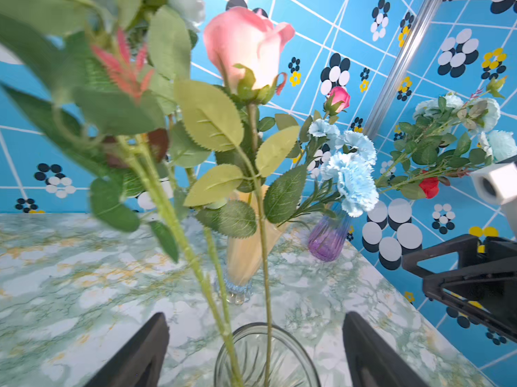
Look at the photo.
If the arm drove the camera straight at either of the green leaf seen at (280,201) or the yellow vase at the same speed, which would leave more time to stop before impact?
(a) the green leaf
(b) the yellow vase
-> (b) the yellow vase
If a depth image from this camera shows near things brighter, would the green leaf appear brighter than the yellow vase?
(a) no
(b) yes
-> (b) yes
